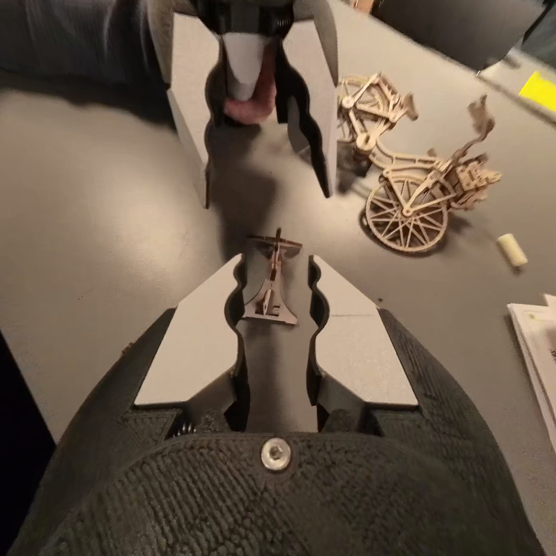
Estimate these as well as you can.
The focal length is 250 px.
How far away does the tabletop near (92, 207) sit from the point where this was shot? It's 18.2 cm away.
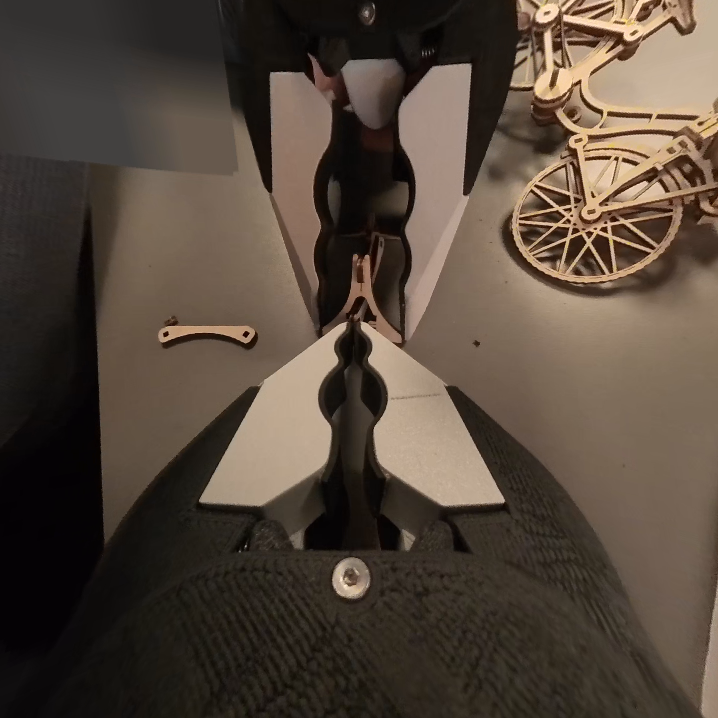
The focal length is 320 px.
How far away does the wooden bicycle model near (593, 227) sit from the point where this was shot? It's 15.0 cm away.
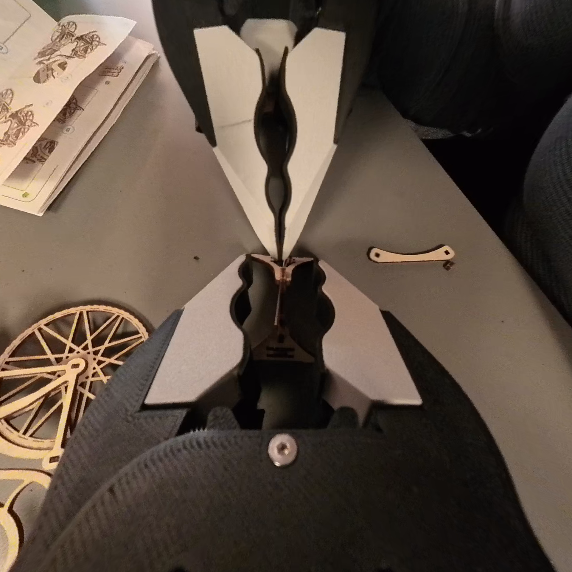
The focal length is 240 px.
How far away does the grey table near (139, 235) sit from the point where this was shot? It's 15.2 cm away.
